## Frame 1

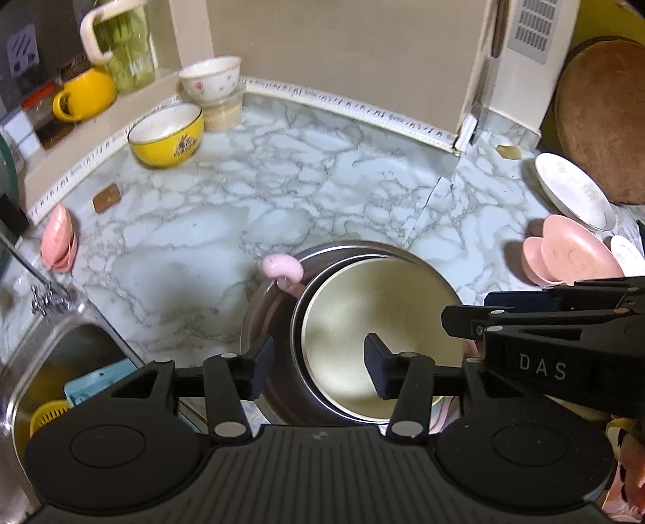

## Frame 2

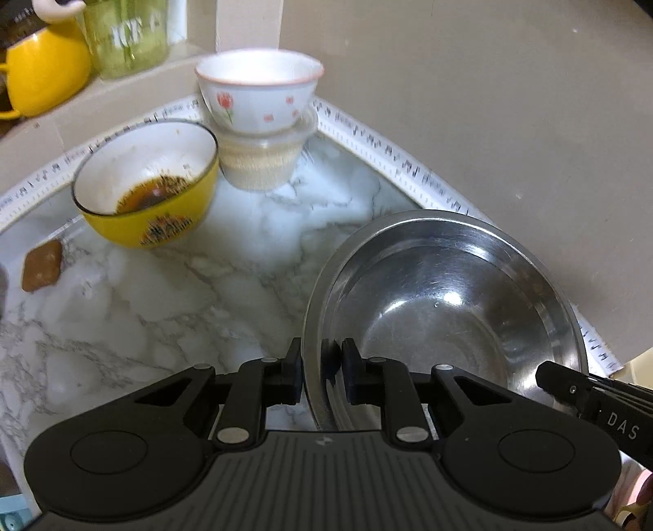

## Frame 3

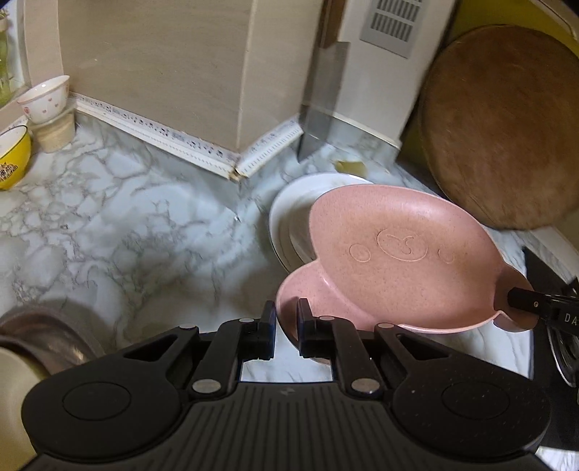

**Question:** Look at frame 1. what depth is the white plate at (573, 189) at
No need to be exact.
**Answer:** ~18 inches

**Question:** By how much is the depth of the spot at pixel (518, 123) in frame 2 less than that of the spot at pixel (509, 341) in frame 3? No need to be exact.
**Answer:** 5 inches

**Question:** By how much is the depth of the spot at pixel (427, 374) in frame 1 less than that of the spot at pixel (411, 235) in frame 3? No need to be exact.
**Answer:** 6 inches

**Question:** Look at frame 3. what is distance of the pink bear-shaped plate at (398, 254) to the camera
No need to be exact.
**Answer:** ~9 inches

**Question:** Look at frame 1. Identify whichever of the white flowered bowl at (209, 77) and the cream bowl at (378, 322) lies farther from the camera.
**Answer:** The white flowered bowl

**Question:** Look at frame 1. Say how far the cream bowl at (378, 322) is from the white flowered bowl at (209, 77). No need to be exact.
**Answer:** ~18 inches

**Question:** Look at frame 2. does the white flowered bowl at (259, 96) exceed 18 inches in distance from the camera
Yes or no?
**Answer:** No

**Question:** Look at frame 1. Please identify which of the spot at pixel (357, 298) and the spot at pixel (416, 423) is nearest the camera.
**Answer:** The spot at pixel (416, 423)

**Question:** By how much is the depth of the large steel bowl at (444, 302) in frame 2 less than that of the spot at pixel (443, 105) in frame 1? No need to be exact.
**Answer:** 6 inches

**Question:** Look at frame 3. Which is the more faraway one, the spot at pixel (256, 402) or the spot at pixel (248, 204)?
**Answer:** The spot at pixel (248, 204)

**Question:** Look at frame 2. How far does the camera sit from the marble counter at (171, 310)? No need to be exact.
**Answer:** ~9 inches

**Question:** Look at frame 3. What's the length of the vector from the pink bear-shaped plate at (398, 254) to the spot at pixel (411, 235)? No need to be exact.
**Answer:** ~1 inch

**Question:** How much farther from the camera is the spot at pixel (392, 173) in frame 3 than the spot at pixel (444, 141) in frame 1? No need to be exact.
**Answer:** 3 inches

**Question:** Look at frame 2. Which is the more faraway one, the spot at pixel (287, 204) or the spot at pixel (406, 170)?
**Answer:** The spot at pixel (287, 204)

